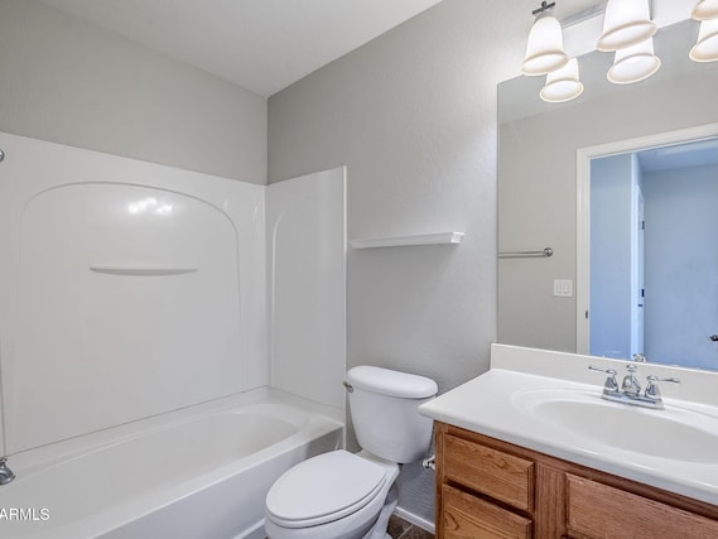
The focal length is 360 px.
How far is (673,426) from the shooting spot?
101 centimetres

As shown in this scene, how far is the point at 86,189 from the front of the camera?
1.79 meters

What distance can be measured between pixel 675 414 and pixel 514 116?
116cm

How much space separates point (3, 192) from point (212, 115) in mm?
1146

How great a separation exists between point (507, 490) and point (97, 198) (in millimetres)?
2132

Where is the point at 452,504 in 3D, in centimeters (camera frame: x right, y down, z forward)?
(28, 70, 108)

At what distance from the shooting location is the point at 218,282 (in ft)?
7.54

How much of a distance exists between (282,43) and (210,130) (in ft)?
2.30

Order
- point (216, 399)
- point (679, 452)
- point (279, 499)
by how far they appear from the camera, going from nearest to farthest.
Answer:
1. point (679, 452)
2. point (279, 499)
3. point (216, 399)

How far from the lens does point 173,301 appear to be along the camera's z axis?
2102 mm

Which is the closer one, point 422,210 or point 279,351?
point 422,210

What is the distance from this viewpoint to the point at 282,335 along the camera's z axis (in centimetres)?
243

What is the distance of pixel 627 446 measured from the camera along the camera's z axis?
3.45 ft

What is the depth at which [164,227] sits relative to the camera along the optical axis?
2.07 meters

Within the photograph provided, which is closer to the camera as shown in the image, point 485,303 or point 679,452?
point 679,452

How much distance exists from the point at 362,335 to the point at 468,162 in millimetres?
1036

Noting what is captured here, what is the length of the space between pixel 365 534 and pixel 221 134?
230 centimetres

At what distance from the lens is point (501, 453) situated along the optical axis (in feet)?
3.21

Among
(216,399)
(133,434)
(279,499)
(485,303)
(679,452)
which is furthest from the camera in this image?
(216,399)

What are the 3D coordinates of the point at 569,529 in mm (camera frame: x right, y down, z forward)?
(505, 622, 866)

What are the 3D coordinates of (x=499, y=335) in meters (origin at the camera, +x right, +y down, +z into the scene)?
(0.58, 0.27, 1.51)

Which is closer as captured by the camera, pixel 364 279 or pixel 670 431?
pixel 670 431

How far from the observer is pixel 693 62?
1.13 meters
